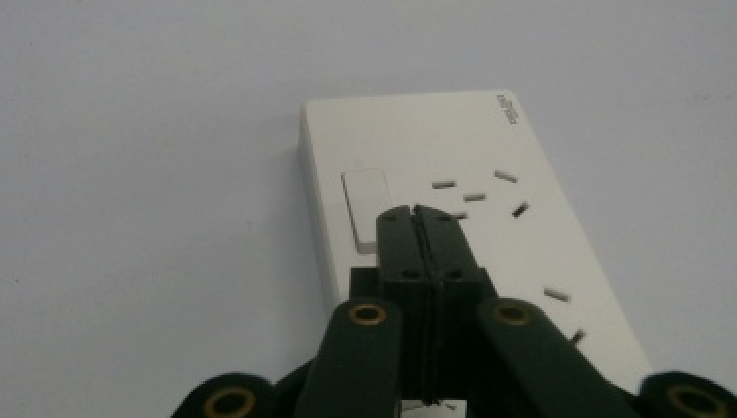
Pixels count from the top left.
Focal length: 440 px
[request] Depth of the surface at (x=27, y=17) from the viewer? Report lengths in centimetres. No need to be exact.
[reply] 19
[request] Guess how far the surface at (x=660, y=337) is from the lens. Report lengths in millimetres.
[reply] 156
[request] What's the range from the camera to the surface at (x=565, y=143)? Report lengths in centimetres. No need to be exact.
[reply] 20
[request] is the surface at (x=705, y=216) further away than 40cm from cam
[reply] No.
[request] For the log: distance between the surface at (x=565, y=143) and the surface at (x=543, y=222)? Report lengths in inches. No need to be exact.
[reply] 3
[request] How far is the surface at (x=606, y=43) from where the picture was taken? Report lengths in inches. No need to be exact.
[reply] 10
